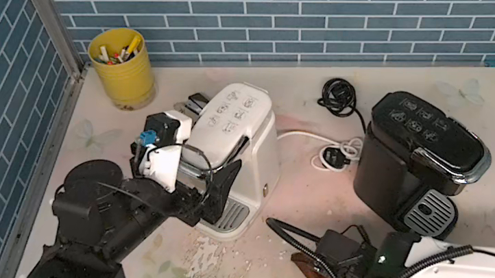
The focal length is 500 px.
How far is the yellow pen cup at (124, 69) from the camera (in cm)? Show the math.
Actual size ≈ 18.4 cm
Edge pixels: (112, 28), (135, 110)
Size in pixels = √((135 - 112)² + (110 - 28)²) = 85 px
Distance from the camera = focal length · actual size / size in pixels = 500 · 18.4 / 85 = 108.2 cm
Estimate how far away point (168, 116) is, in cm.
58.4
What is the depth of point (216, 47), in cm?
123.4
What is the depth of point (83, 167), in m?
0.522
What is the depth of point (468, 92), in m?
1.189
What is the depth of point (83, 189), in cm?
50.2
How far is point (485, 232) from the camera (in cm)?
95.7
